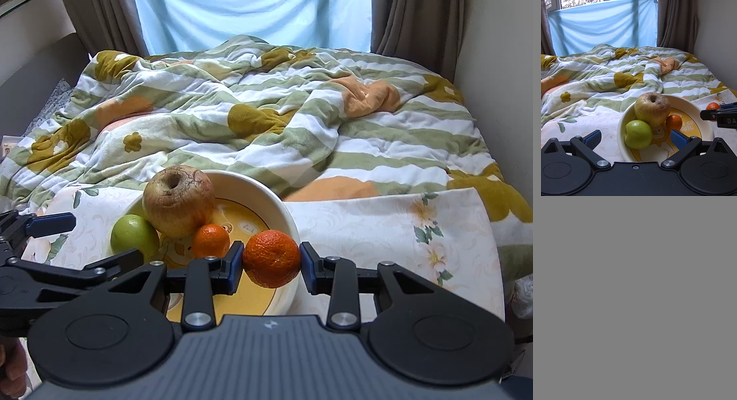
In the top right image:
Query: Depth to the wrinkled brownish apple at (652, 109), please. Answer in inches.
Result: 7.8 inches
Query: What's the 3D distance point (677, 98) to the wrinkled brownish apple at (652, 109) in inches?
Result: 3.8 inches
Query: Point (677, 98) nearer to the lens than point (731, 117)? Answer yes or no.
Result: no
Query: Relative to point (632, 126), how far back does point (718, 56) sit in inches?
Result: 23.9 inches
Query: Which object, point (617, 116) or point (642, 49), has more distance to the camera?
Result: point (642, 49)
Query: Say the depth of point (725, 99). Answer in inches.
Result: 12.2 inches
